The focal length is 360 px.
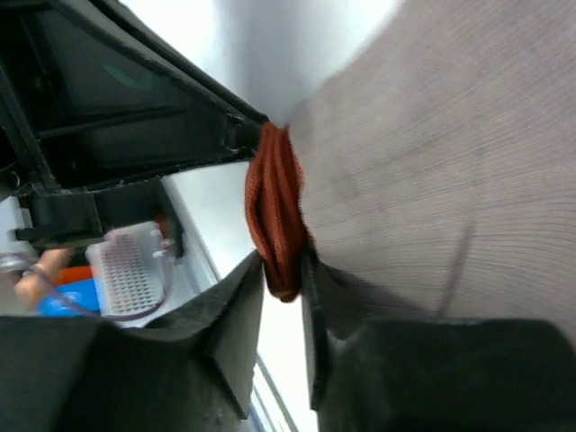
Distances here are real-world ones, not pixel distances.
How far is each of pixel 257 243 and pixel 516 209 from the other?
91mm

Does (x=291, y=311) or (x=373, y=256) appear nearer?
(x=373, y=256)

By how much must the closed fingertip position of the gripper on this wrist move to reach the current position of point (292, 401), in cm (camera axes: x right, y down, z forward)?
(0.4, 9.8, 6.9)

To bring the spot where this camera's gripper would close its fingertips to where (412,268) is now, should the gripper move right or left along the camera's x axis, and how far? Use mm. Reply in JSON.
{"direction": "right", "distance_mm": 40}

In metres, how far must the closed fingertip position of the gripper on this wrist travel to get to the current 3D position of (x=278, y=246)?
0.016

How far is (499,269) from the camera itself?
8.0 cm

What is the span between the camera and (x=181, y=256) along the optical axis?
16.20 inches

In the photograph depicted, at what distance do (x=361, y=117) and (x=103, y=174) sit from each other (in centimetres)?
10.2

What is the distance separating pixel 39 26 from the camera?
0.116 m

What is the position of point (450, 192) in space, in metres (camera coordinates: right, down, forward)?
(0.038, -0.005, 0.086)

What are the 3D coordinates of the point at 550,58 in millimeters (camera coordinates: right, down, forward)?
(45, -28, 62)

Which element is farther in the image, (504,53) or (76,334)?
(504,53)

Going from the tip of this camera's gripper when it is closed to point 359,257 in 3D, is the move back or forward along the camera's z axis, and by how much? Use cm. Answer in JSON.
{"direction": "back", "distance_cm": 2.7}

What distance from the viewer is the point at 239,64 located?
171 millimetres

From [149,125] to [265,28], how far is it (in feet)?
0.199

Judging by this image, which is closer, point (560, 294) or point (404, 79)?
point (560, 294)

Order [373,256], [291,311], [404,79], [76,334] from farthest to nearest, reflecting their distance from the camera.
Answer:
[291,311]
[373,256]
[404,79]
[76,334]

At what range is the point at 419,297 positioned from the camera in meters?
0.103

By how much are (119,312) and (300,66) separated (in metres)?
0.685

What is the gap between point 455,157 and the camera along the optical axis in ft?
0.271

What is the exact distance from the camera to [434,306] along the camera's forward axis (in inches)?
3.92

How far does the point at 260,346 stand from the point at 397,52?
0.697 ft

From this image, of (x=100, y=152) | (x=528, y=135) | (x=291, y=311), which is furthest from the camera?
(x=291, y=311)

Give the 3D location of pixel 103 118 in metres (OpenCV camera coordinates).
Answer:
(-0.071, -0.035, 0.129)

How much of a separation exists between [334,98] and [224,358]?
85 mm

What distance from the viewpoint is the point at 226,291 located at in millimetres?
98

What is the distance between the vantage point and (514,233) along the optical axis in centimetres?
7.5
